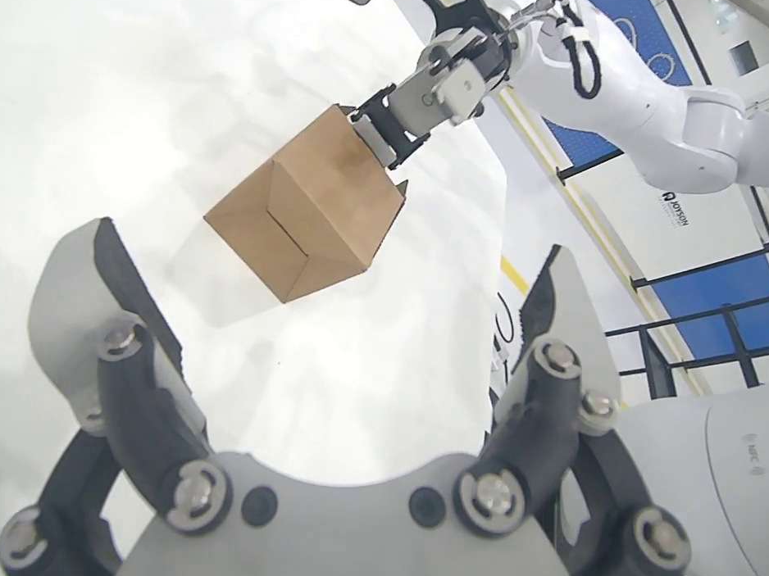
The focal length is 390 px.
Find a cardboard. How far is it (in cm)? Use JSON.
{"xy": [308, 222], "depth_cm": 22.0}
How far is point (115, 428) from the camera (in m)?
0.063
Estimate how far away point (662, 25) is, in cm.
237.9
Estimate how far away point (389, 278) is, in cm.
37.2
